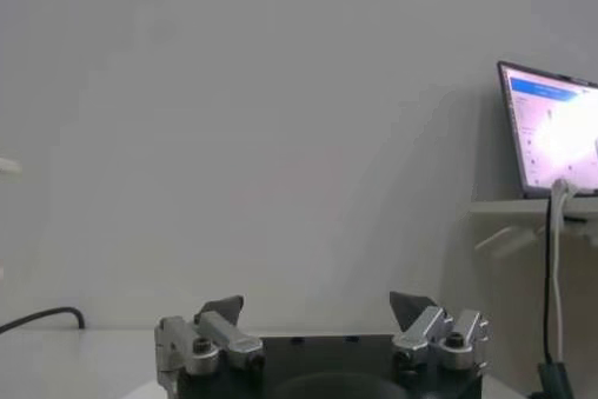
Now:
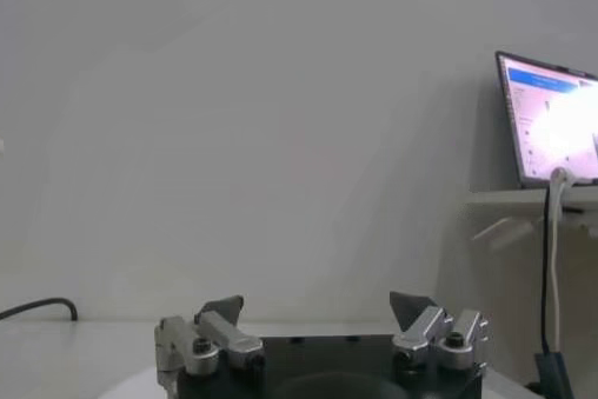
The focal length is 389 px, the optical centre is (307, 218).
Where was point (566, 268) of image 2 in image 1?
[570, 277]
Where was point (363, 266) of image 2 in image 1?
[366, 275]
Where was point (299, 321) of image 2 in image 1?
[303, 330]
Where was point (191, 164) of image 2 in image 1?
[196, 174]
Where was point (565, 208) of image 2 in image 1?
[567, 218]
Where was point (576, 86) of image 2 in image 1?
[579, 95]
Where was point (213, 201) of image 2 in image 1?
[218, 211]
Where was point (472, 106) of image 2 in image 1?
[475, 115]
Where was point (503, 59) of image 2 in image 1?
[505, 69]
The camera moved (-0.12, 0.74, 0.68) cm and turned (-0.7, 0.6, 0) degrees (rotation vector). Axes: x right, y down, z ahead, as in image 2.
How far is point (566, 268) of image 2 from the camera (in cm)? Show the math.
In image 1: (570, 277)
Lens distortion: small
With the camera's turn undone = (570, 277) rotated by (0.7, -0.6, 0) degrees = (564, 272)
Parallax in y = 272 - 268 = 4 px, too small to triangulate
Depth by eye ≈ 82.7 cm
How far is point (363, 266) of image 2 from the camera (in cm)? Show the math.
In image 1: (366, 275)
Lens distortion: small
With the camera's turn undone = (366, 275) rotated by (0.7, -0.6, 0) degrees = (362, 270)
Parallax in y = 270 - 266 = 4 px, too small to triangulate
Depth by eye ≈ 70.8 cm
